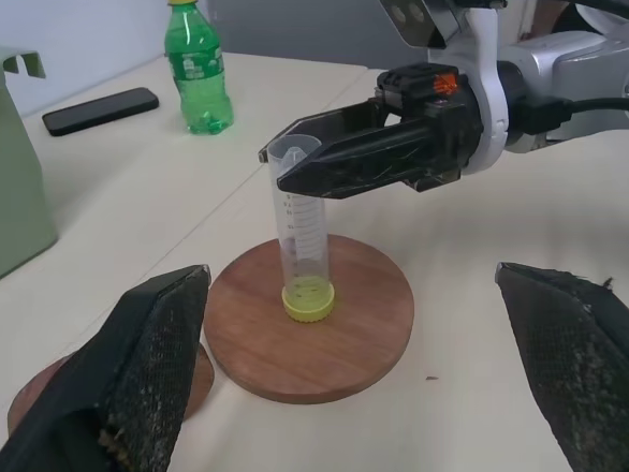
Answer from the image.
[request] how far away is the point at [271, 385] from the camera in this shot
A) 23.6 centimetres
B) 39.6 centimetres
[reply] A
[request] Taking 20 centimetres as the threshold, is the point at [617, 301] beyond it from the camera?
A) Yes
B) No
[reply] B
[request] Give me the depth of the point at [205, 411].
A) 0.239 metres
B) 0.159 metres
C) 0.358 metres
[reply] A
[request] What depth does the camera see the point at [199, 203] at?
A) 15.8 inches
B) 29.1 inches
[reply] A
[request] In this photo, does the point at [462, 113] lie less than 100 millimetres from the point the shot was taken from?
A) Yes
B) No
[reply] B
